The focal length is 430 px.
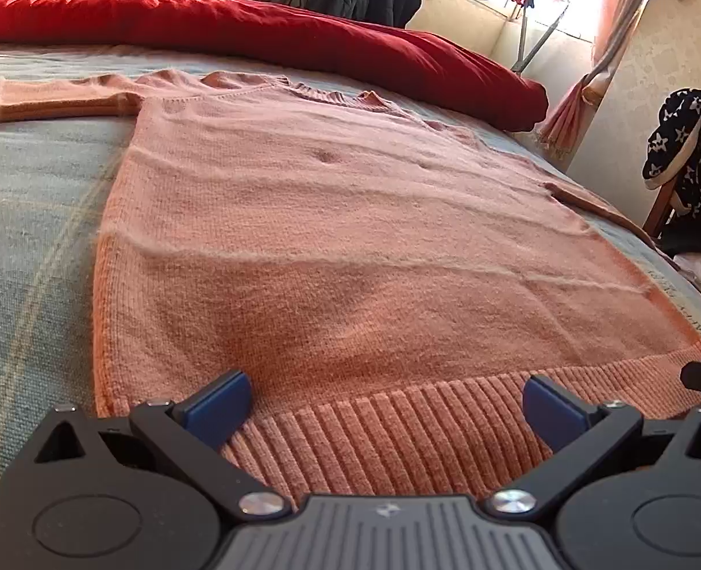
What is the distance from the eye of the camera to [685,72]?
1190mm

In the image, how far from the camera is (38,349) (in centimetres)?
11.8

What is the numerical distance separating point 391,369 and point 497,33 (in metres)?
3.007

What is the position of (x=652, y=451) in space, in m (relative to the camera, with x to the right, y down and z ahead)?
(0.065, 0.037, 0.071)

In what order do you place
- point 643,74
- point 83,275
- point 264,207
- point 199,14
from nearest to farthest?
1. point 83,275
2. point 264,207
3. point 199,14
4. point 643,74

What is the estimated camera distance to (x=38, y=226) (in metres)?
0.163

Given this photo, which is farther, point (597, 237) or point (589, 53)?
point (589, 53)

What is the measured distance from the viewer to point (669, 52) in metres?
1.246

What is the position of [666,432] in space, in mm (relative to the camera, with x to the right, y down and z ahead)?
(68, 33, 70)

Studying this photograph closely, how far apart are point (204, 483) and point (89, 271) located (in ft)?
0.420

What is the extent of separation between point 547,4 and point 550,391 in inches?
106.00

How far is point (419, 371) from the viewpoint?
0.169 metres

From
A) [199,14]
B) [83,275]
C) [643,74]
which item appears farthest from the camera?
[643,74]

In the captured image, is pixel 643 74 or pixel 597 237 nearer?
pixel 597 237

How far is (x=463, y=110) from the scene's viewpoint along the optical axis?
2.891 ft

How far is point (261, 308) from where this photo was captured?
0.564 ft

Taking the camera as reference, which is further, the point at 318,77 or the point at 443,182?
the point at 318,77

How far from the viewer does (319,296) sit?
0.186 m

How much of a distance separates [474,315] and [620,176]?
177.5cm

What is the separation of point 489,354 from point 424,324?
0.115 feet

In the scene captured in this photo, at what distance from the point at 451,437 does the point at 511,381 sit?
0.049 metres

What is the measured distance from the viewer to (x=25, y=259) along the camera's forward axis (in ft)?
0.475

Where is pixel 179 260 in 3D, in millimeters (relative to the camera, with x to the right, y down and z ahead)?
(-74, -10, 175)
